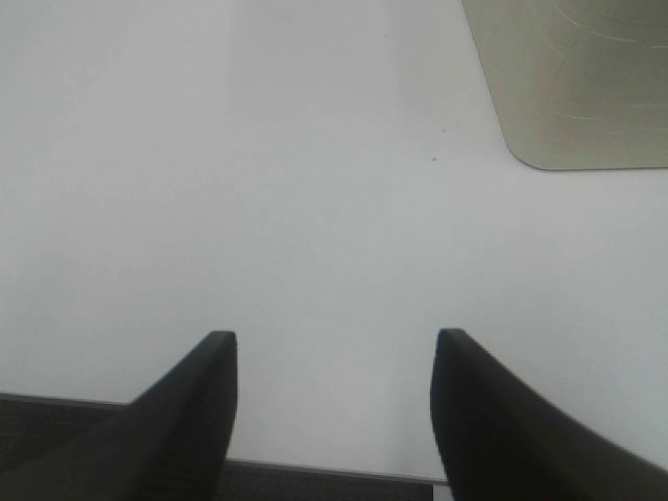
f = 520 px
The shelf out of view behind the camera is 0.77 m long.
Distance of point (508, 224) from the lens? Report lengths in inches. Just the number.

15.2

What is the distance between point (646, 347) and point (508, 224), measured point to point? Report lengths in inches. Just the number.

4.6

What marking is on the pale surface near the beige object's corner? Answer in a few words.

A small dark speck.

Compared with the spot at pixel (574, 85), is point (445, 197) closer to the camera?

no

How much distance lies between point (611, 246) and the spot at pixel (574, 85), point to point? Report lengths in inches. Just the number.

4.7

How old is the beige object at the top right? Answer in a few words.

Can't tell from the photo.

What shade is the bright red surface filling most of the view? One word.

Grey

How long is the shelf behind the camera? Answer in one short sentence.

The shelf is 0.77 m long.

